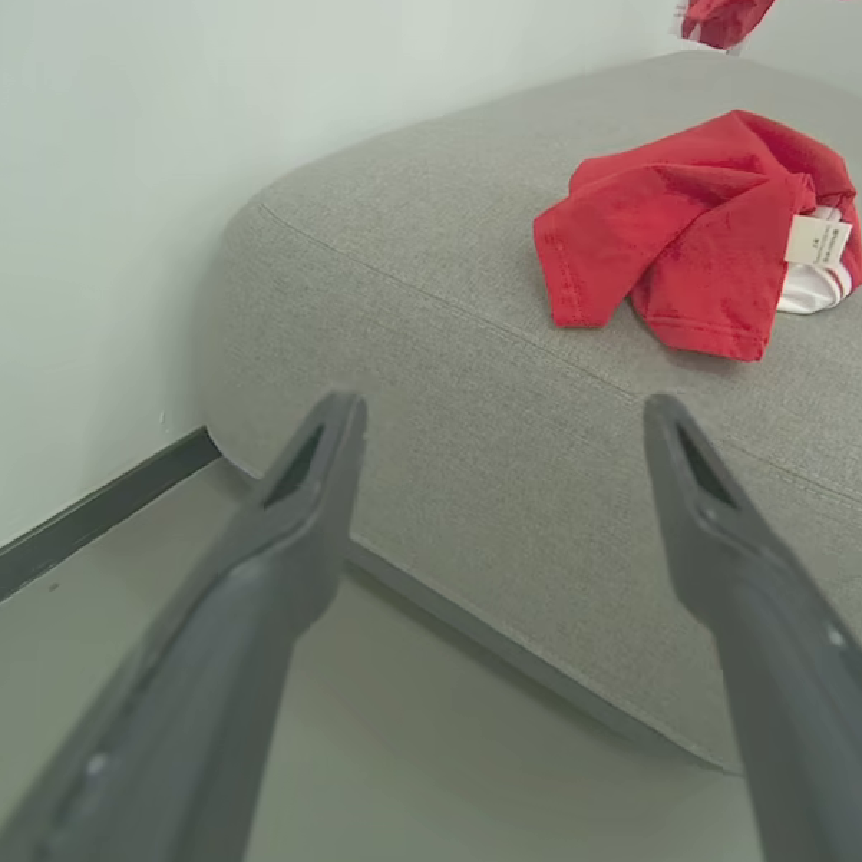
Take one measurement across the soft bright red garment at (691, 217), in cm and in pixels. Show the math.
Physical size ≈ 13.6 cm
Edge pixels: (665, 137), (738, 359)
Size in the image = sqrt((738 - 665)^2 + (359 - 137)^2) = 234 px
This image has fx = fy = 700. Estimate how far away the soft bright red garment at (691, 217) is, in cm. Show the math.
Distance = focal length * physical size / size in the image = 700 * 13.6 / 234 = 40.7 cm
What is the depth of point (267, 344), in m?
0.50
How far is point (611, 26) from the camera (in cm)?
101.7
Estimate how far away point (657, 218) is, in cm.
39.9
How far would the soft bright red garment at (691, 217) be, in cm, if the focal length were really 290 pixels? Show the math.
Distance = focal length * physical size / size in the image = 290 * 13.6 / 234 = 16.9 cm
